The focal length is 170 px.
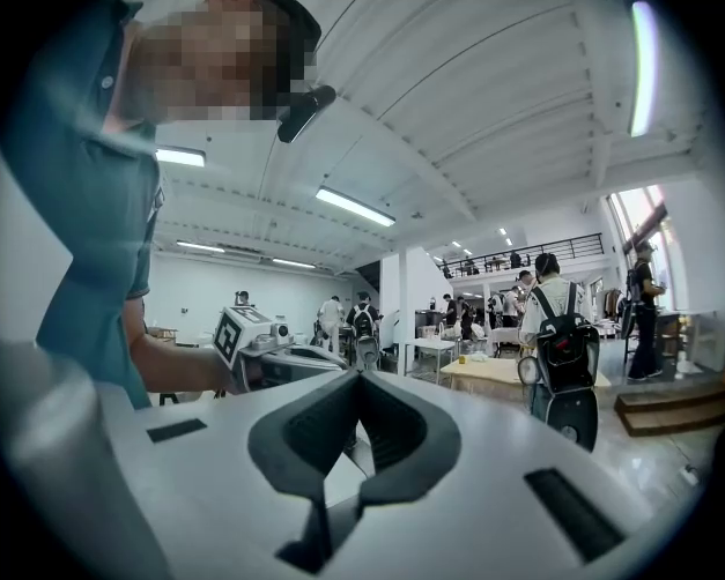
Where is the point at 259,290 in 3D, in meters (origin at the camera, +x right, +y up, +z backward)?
(-2.905, -0.020, -4.522)

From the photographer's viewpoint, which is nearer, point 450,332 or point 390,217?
point 390,217

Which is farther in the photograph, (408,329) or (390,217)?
(408,329)

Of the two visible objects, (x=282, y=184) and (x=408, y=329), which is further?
(x=408, y=329)

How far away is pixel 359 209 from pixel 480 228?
1.911 meters

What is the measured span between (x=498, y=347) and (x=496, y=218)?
2.236 metres

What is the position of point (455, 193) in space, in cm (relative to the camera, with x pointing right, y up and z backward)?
(117.4, 122.5, -190.0)

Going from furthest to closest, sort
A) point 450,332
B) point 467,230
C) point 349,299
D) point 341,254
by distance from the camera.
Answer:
point 349,299 > point 341,254 > point 450,332 > point 467,230

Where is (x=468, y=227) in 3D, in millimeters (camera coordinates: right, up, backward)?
(1688, 998, -2435)

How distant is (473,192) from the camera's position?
1974 mm

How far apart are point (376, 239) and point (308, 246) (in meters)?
1.776

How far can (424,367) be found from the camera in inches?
114.24

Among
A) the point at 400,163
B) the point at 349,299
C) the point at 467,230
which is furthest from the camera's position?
the point at 349,299

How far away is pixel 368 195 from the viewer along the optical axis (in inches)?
90.19

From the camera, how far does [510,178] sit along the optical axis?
1561 millimetres

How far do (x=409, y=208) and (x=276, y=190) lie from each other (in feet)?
6.520

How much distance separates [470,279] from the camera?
5.391m

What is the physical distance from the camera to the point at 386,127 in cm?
121.4

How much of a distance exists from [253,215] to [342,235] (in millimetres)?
1721

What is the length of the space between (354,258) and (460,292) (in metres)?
3.883

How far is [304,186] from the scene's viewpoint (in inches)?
81.35

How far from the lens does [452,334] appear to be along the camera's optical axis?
2979 mm

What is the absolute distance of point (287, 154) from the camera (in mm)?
1499
